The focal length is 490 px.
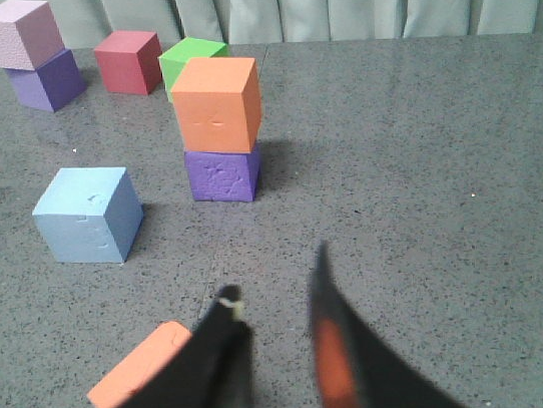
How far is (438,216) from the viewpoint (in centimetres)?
44.4

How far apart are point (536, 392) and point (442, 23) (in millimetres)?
696

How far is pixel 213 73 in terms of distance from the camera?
41.6cm

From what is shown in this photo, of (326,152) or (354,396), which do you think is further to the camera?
(326,152)

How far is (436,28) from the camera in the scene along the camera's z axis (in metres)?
0.692

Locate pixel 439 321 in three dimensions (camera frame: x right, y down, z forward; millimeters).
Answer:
(122, 85, 366)

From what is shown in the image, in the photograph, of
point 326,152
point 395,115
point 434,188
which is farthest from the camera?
point 395,115

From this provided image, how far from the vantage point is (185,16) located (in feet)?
2.329

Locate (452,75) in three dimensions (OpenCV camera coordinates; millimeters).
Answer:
(226, -161, 617)

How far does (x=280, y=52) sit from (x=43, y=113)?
32.8 centimetres

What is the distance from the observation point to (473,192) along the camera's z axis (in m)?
0.462

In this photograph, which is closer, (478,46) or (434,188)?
(434,188)

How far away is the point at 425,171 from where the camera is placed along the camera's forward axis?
0.489 m

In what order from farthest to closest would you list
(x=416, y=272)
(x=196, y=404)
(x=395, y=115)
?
1. (x=395, y=115)
2. (x=416, y=272)
3. (x=196, y=404)

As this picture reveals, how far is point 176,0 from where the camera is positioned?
69.4 centimetres

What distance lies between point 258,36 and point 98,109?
256mm

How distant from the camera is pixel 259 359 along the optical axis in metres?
0.355

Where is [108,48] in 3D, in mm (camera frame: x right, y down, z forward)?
(-204, -194, 612)

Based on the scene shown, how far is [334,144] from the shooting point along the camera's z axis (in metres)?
0.533

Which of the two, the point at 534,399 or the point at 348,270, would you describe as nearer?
the point at 534,399

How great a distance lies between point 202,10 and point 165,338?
538 mm

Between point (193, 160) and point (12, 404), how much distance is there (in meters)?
0.378

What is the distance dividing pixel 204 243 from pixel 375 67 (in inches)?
14.07
